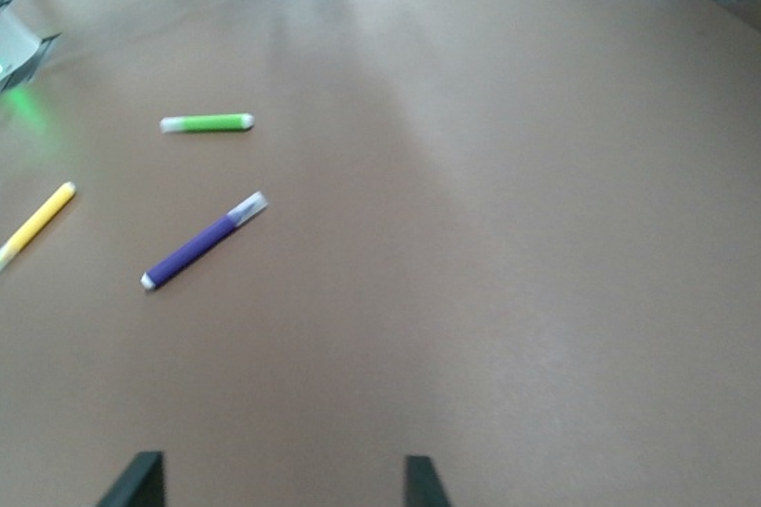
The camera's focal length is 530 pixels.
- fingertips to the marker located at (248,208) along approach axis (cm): 34.0
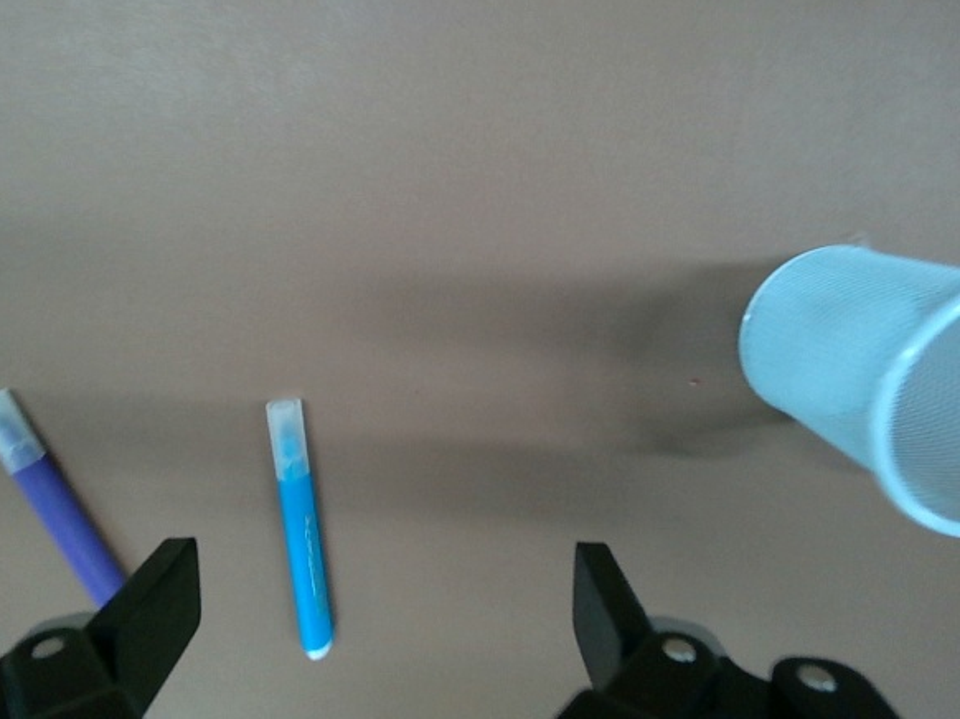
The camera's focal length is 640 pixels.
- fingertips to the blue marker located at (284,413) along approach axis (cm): 12.8
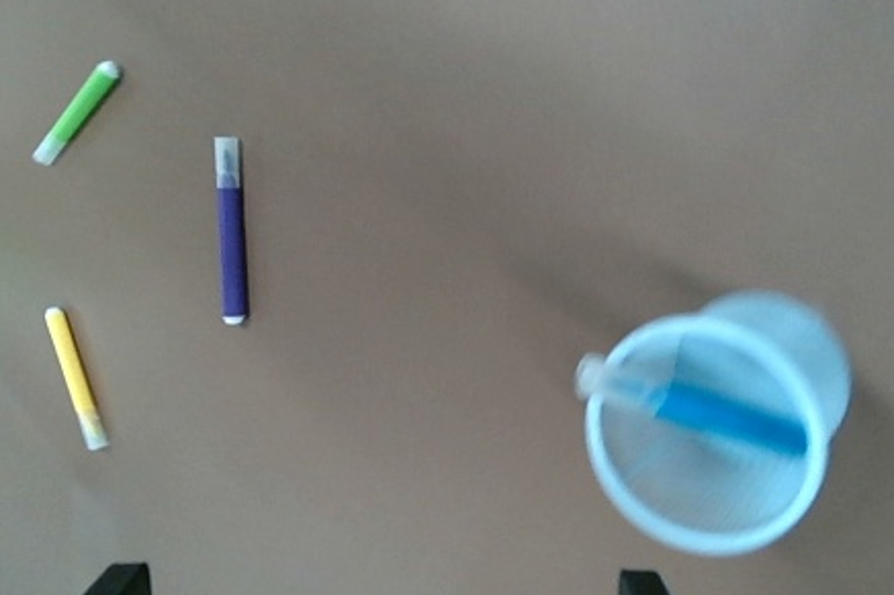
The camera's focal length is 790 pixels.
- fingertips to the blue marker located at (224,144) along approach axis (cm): 40.4
